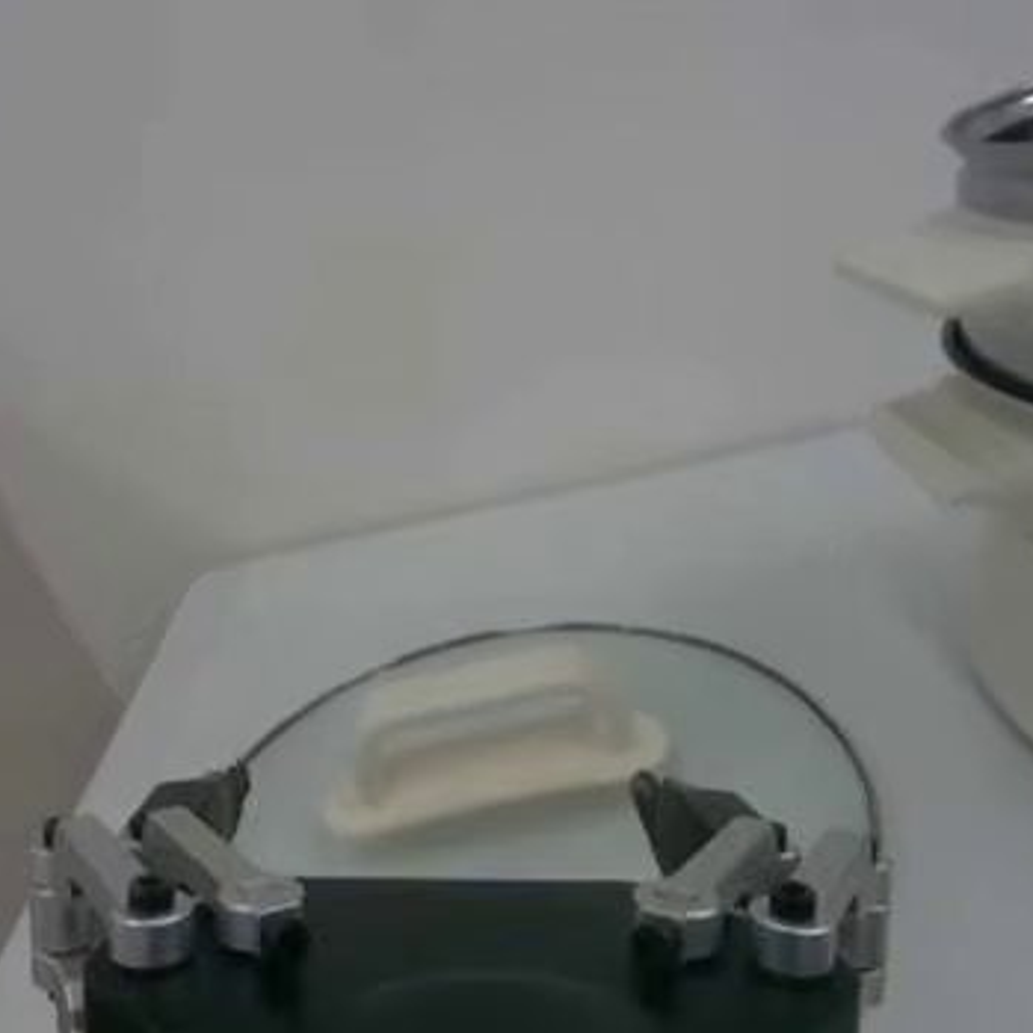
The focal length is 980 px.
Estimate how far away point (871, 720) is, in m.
0.39
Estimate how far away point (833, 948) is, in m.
0.14
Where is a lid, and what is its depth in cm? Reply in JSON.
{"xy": [451, 771], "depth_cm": 37.3}
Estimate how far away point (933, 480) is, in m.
0.30
